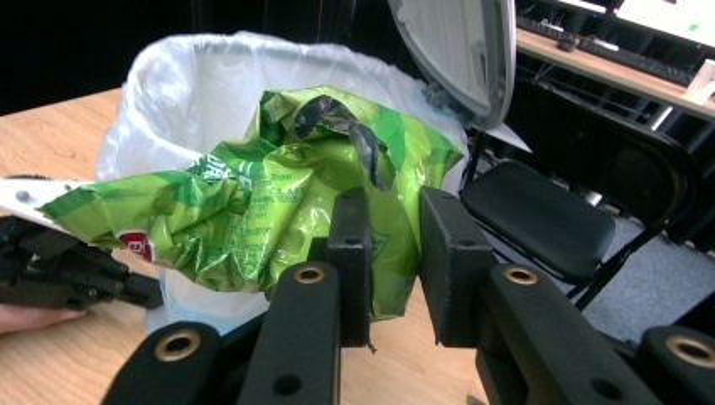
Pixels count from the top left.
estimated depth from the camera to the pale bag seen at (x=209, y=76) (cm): 29.3
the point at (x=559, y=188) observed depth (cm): 108.8
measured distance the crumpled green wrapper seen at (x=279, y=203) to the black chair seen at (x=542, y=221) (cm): 96.7
